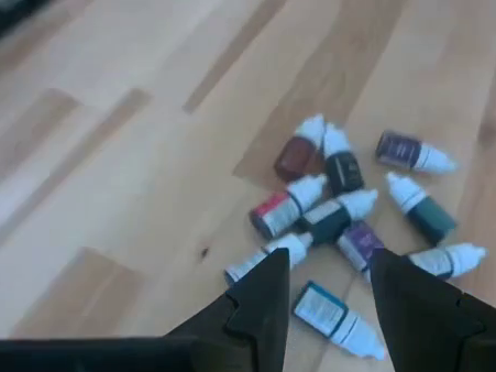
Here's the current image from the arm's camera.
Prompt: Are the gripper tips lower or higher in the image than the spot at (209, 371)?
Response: higher

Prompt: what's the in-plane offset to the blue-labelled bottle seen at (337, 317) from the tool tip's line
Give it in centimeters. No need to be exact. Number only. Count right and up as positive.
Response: +1, -5

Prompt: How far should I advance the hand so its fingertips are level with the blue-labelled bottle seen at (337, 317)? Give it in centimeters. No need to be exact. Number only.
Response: 4

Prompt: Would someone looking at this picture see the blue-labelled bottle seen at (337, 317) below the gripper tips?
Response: yes

